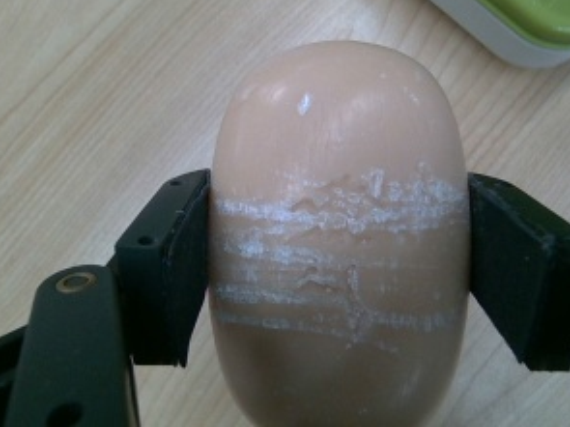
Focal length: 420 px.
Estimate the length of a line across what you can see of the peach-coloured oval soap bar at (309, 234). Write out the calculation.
Actual span: about 5.0 cm
Opposite edges: (211, 234), (468, 234)
Apparent span = 468 - 211 = 257 px
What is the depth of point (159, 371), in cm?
17.2
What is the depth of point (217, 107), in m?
0.171
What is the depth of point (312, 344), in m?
0.076
